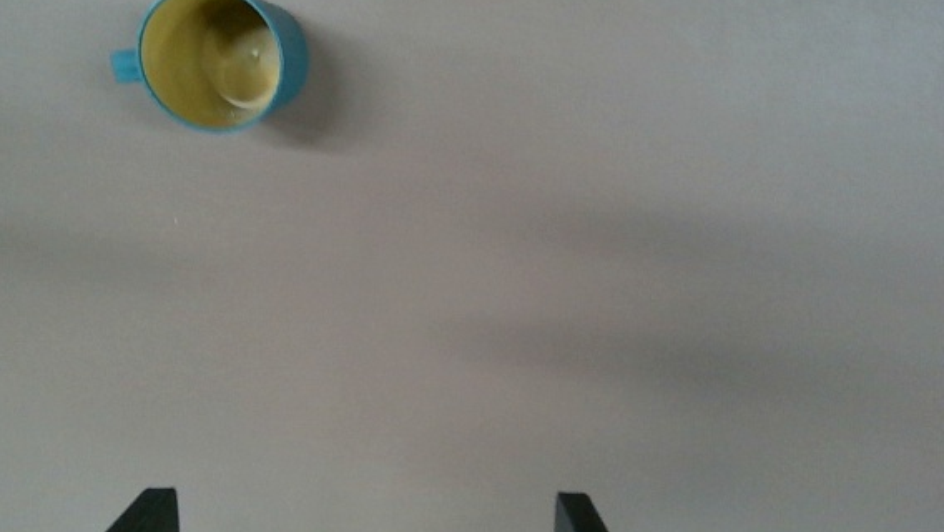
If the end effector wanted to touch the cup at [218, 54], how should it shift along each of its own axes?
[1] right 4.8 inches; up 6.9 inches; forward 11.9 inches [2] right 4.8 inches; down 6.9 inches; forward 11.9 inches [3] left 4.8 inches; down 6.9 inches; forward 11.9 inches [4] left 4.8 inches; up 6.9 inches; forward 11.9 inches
[4]
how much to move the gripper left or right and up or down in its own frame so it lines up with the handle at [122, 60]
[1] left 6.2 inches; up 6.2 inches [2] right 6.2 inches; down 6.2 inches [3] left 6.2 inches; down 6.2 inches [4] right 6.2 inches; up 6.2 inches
[1]
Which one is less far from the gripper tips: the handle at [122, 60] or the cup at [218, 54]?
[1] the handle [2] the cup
[1]
